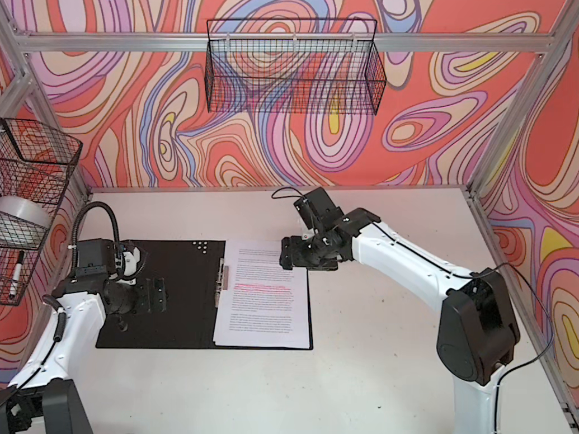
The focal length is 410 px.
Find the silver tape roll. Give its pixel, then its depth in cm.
(22, 221), 71.3 cm
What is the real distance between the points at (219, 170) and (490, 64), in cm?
75.6
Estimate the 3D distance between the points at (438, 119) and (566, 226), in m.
0.408
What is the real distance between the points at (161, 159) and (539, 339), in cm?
109.0
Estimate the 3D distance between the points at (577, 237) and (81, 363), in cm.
98.2
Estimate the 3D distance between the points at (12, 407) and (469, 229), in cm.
112.8
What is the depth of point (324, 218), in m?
0.732
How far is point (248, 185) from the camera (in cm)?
128.3
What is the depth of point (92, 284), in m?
0.612
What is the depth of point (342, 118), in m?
1.117
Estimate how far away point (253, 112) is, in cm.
109.4
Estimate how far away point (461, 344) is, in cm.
52.0
